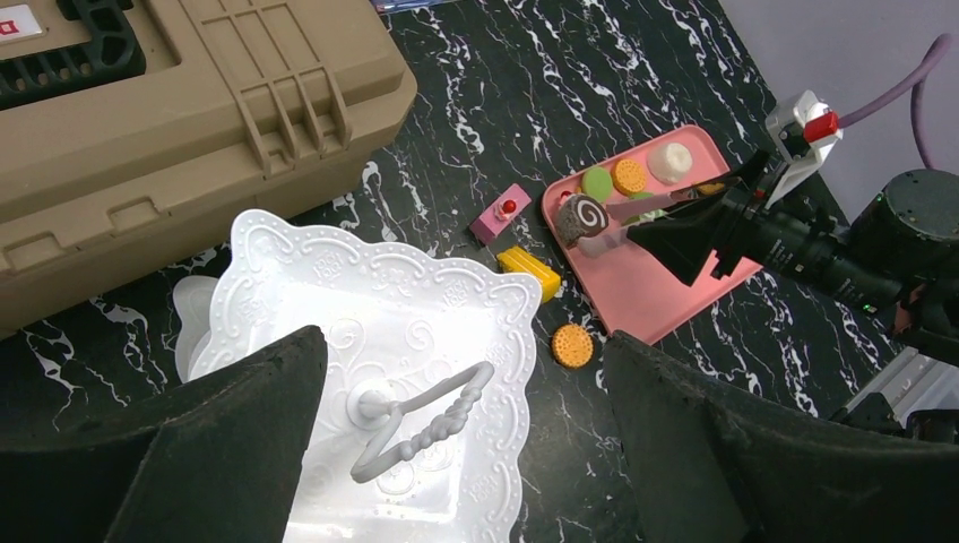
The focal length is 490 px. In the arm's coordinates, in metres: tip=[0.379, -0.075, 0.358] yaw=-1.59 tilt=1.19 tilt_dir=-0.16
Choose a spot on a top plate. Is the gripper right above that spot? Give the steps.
Top plate: pixel (417, 316)
Where the gripper would land: (404, 364)
Offset right in the picture ≈ 0.005 m
Offset up in the picture ≈ 0.022 m
Picture right, in the arm's axes = (cos(yaw), sin(yaw)) = (cos(-1.59), sin(-1.59)) = (-0.019, -1.000)
Picture up, in the arm's axes = (-sin(yaw), cos(yaw)) = (1.000, -0.019)
Move = offset right × picture right + offset up × picture up = 0.005 × (-0.019, -1.000) + 0.022 × (1.000, -0.019) = (0.022, -0.005) m
Goal = tip + move = (0.379, -0.075) + (0.022, -0.005) = (0.401, -0.080) m
Length of the move = √(0.022² + (-0.005)²) = 0.023 m
Lined up (within 0.02 m)? 0.023 ≥ 0.02, so no
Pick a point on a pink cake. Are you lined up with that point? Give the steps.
Pink cake: pixel (494, 220)
Where the gripper would land: (404, 364)
Offset right in the picture ≈ 0.138 m
Offset up in the picture ≈ 0.179 m
Picture right, in the arm's axes = (cos(yaw), sin(yaw)) = (cos(-1.59), sin(-1.59)) = (-0.019, -1.000)
Picture up, in the arm's axes = (-sin(yaw), cos(yaw)) = (1.000, -0.019)
Move = offset right × picture right + offset up × picture up = 0.138 × (-0.019, -1.000) + 0.179 × (1.000, -0.019) = (0.176, -0.141) m
Goal = tip + move = (0.379, -0.075) + (0.176, -0.141) = (0.555, -0.216) m
Length of the move = √(0.176² + (-0.141)²) = 0.226 m
Lined up (within 0.02 m)? 0.226 ≥ 0.02, so no
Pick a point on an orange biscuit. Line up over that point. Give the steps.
Orange biscuit: pixel (570, 338)
Where the gripper would land: (404, 364)
Offset right in the picture ≈ 0.236 m
Offset up in the picture ≈ 0.062 m
Picture right, in the arm's axes = (cos(yaw), sin(yaw)) = (cos(-1.59), sin(-1.59)) = (-0.019, -1.000)
Picture up, in the arm's axes = (-sin(yaw), cos(yaw)) = (1.000, -0.019)
Move = offset right × picture right + offset up × picture up = 0.236 × (-0.019, -1.000) + 0.062 × (1.000, -0.019) = (0.058, -0.237) m
Goal = tip + move = (0.379, -0.075) + (0.058, -0.237) = (0.437, -0.312) m
Length of the move = √(0.058² + (-0.237)²) = 0.244 m
Lined up before moving (within 0.02 m)? 0.244 ≥ 0.02, so no
